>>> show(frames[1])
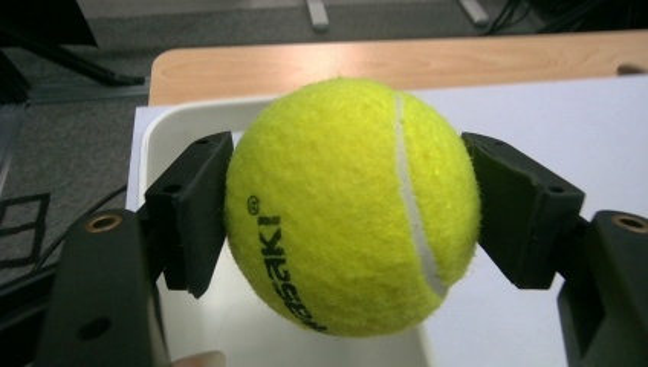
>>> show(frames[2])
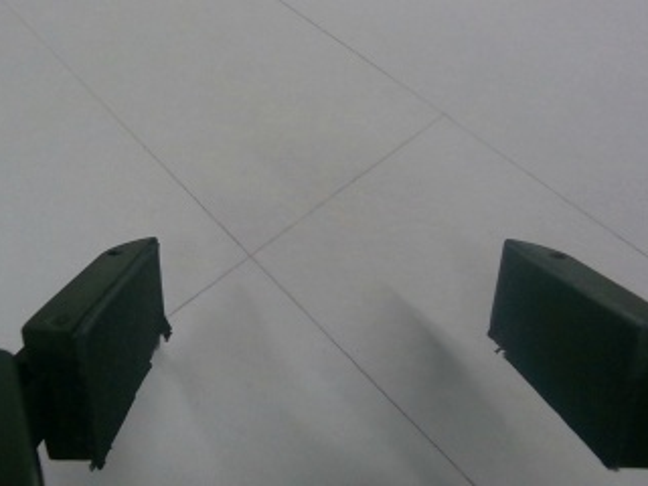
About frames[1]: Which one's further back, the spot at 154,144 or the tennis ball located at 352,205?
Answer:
the spot at 154,144
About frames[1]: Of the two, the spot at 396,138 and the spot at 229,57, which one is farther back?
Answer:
the spot at 229,57
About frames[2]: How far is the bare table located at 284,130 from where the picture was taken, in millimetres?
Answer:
151 millimeters
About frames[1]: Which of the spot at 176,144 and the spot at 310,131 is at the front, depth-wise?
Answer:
the spot at 310,131
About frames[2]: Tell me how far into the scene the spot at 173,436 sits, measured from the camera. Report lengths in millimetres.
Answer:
97 millimeters
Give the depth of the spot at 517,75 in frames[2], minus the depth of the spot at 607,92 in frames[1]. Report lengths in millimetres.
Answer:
-164 millimeters
